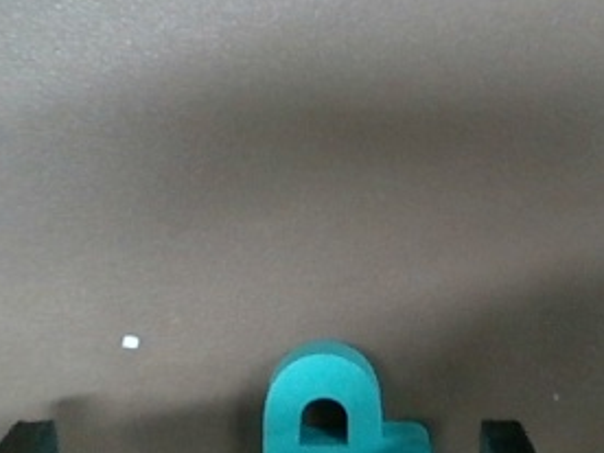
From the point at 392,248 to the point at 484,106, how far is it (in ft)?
0.10

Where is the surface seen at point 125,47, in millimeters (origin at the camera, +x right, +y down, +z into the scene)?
(-32, -33, 152)

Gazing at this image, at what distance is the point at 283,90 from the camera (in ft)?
0.51

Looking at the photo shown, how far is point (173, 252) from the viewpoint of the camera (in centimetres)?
16.1

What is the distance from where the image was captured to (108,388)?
16.7 centimetres

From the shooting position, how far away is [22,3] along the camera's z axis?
150mm

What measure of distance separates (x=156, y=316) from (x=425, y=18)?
7.5 centimetres

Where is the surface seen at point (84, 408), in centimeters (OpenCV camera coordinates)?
(-4.2, 3.4, 16.8)

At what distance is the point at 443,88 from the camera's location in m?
0.15

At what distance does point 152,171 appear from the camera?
0.516ft

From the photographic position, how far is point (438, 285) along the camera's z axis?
16.3 cm

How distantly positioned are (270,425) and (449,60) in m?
0.07

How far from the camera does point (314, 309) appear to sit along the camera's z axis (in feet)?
0.54

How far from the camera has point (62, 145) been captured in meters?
0.16

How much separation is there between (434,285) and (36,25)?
0.288ft

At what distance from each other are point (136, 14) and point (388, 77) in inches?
1.85

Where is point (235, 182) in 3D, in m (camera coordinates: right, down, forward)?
(-0.012, -0.008, 0.158)

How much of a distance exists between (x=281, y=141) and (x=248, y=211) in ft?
0.05
